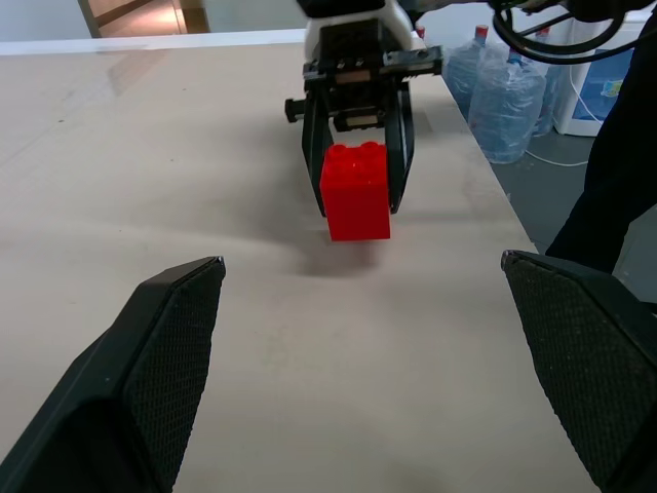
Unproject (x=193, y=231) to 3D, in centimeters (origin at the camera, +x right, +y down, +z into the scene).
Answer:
(-8.3, -1.0, 25.0)

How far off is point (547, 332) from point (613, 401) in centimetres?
2.0

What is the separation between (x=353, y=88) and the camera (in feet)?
0.739

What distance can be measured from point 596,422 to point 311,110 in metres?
0.200

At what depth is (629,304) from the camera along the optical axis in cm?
6.8

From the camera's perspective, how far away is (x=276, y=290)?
207mm

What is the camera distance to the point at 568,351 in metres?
0.075

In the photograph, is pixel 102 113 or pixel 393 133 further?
pixel 102 113

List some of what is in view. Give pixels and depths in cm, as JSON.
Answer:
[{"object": "red cube", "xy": [356, 190], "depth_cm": 18.5}]

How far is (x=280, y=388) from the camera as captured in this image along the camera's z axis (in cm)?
16.4

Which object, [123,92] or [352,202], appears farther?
[123,92]

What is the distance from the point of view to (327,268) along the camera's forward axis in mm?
215

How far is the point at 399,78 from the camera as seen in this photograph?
21.6 cm

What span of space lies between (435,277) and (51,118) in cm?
43.9

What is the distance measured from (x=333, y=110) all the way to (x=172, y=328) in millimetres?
196

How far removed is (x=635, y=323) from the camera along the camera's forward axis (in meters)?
0.064

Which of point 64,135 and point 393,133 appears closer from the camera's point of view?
point 393,133

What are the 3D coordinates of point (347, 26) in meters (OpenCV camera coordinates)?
(0.010, -0.117, 0.213)
